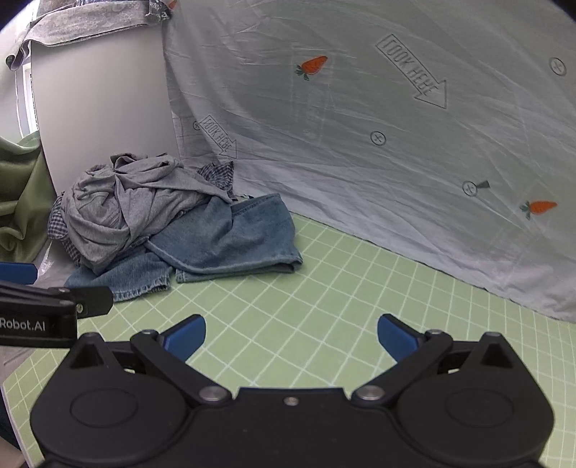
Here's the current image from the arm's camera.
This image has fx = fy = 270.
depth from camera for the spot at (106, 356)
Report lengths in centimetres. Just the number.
6.3
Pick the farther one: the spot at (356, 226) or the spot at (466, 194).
spot at (356, 226)
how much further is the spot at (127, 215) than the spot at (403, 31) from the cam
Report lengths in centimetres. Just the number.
9.9
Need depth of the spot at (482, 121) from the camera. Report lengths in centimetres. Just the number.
30.8
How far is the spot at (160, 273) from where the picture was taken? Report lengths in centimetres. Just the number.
38.8
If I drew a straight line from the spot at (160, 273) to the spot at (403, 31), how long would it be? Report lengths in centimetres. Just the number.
53.8
